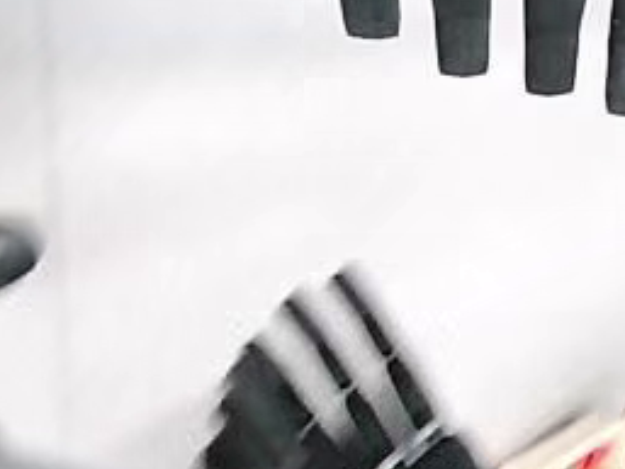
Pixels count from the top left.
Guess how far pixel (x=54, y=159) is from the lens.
about 0.663 m
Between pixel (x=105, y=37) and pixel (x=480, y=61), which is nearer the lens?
pixel (x=480, y=61)
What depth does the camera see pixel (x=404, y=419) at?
about 0.260 m
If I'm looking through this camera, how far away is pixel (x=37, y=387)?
about 0.740 m
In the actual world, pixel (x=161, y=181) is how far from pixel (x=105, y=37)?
about 0.138 m
